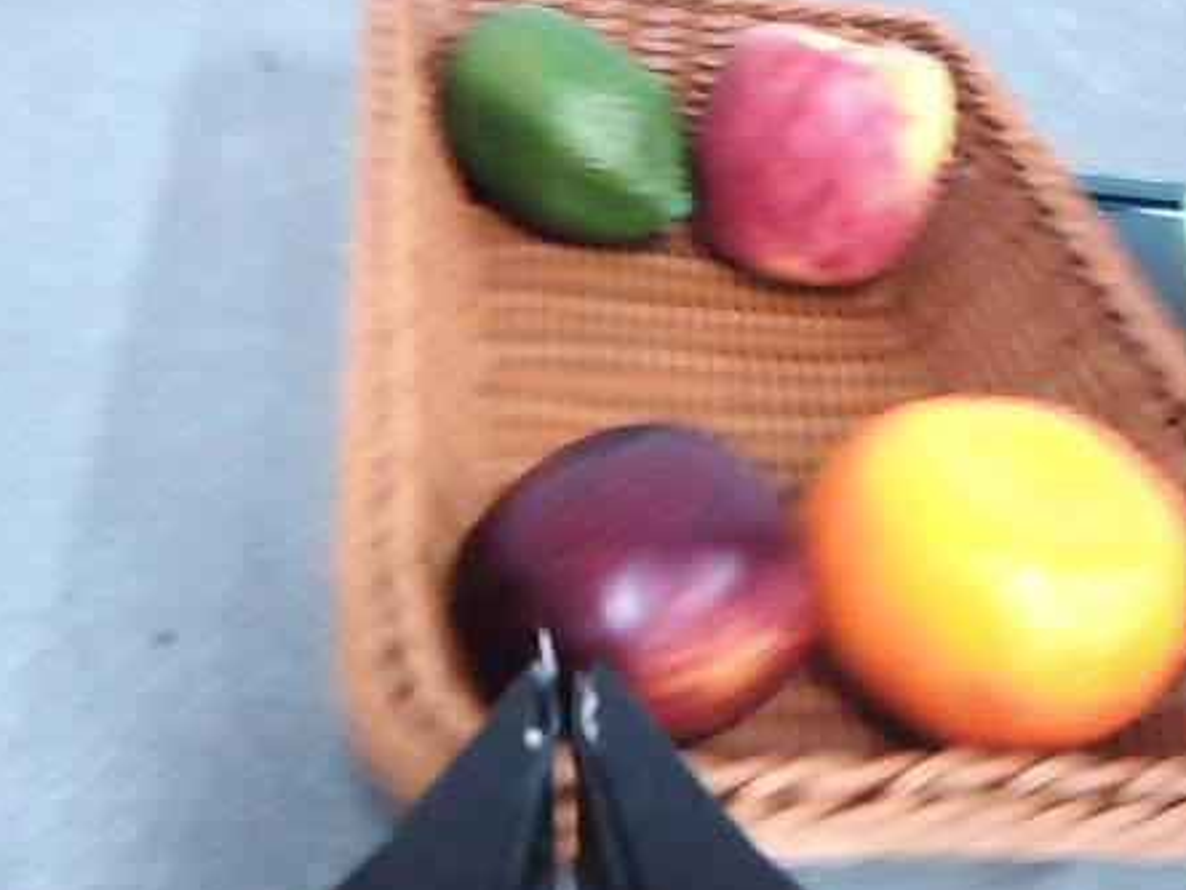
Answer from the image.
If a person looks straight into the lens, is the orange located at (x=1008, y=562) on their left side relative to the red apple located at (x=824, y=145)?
Yes.
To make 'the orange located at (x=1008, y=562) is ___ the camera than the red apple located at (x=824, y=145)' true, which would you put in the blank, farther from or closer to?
Closer to.
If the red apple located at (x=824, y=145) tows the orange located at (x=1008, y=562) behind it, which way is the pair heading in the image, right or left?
Left.
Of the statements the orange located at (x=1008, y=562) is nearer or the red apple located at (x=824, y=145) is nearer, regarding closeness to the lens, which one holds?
The orange is nearer.
